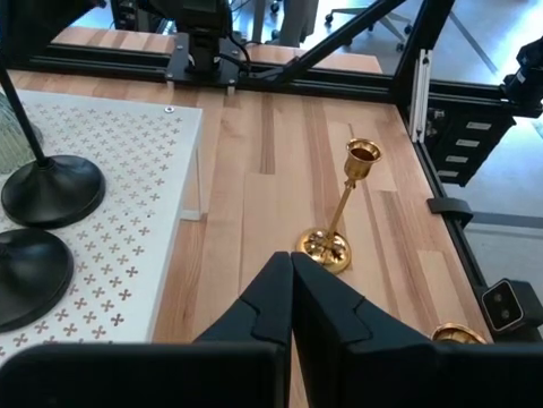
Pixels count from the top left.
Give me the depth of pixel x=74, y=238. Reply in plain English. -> Looking through the camera, pixel x=74, y=238 is about 26.0 cm away.
